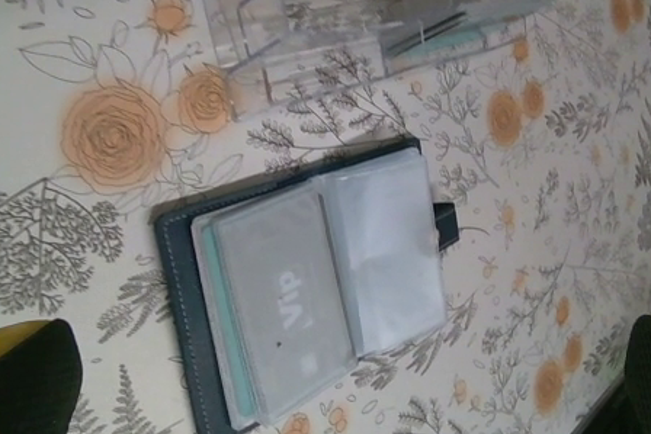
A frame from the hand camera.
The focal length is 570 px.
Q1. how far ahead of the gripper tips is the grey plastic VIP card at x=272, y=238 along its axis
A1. About 133mm.

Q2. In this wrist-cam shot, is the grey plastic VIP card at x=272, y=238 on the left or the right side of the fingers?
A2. My answer: left.

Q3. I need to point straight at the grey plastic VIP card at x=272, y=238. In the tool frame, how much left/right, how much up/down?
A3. It's 32mm to the left and 76mm down.

